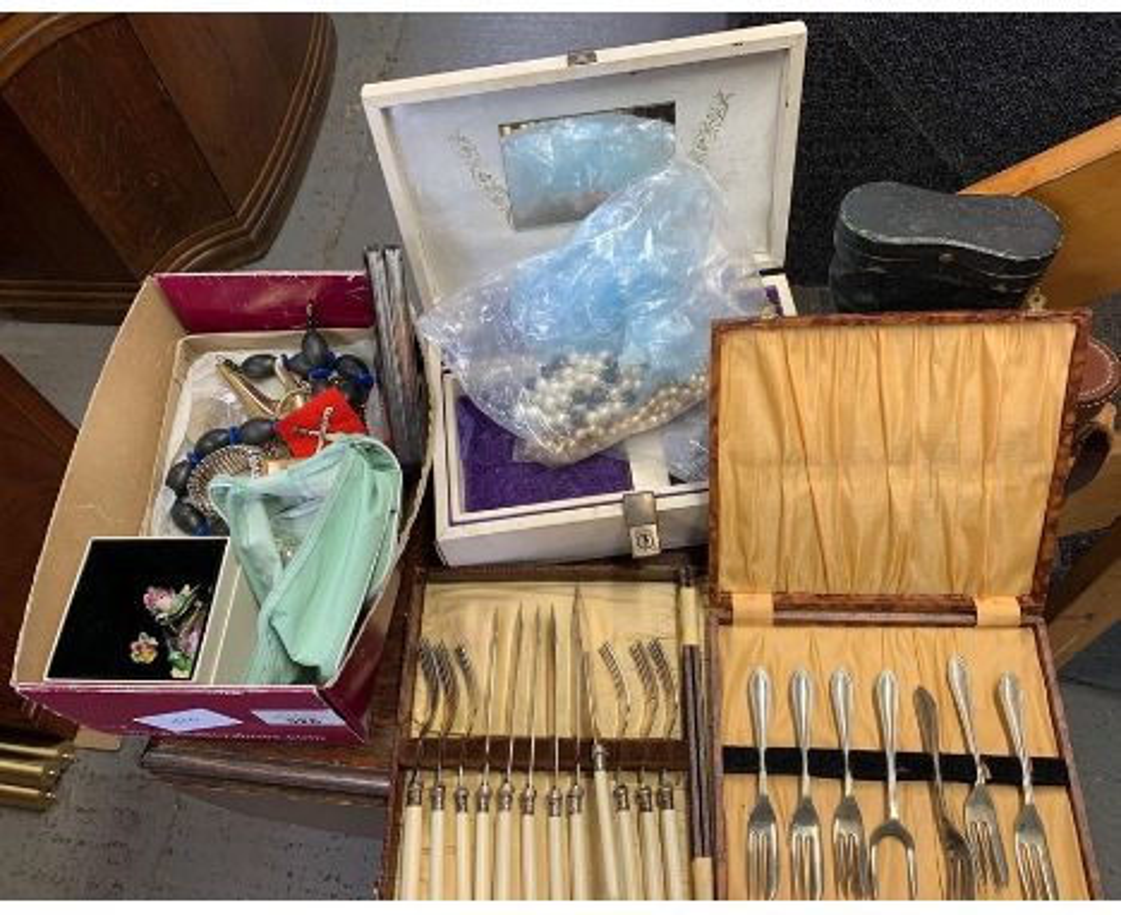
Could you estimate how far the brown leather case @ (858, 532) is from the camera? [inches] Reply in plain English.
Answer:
That's 38.8 inches.
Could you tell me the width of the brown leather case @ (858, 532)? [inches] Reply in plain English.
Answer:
Looks like 8.1 inches.
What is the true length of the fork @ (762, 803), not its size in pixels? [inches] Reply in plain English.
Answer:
I make the fork @ (762, 803) about 5.2 inches.
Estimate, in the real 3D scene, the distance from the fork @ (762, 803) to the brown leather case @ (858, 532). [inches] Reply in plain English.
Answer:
~7.0 inches
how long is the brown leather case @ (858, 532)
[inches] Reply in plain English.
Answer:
My estimate is 13.9 inches.
